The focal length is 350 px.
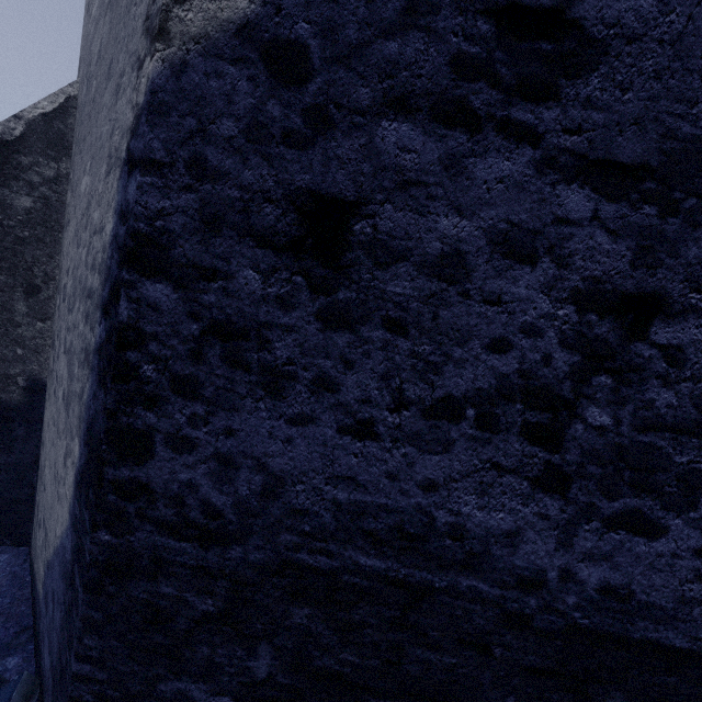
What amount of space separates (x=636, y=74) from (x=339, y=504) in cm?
214

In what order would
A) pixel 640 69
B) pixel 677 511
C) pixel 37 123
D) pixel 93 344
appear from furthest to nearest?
pixel 37 123 → pixel 93 344 → pixel 677 511 → pixel 640 69

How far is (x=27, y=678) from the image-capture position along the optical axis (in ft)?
8.89

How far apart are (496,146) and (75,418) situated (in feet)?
9.57

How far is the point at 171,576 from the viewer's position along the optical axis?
1774 millimetres

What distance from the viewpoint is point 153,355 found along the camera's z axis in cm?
165

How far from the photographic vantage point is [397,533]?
1641 millimetres

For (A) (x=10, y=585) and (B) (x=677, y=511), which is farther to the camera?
(A) (x=10, y=585)

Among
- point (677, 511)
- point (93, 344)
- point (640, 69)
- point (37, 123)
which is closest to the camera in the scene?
point (640, 69)

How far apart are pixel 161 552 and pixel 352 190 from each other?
6.44 feet

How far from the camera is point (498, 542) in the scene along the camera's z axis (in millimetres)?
1603

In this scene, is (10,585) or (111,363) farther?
(10,585)

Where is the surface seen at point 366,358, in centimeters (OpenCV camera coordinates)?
(7, 3, 156)

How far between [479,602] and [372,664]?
62 cm

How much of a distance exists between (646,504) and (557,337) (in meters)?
0.83

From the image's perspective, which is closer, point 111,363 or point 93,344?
point 111,363

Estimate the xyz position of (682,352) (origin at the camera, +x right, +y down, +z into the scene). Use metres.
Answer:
(1.36, 0.01, 1.44)

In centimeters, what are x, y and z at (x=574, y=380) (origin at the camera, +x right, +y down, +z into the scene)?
(95, 12, 149)

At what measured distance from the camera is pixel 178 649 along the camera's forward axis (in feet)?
5.97

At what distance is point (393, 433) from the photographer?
1.59 metres

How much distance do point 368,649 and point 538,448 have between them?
50.8 inches

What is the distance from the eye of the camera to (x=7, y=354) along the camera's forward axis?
149 inches

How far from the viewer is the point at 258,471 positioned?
5.47ft
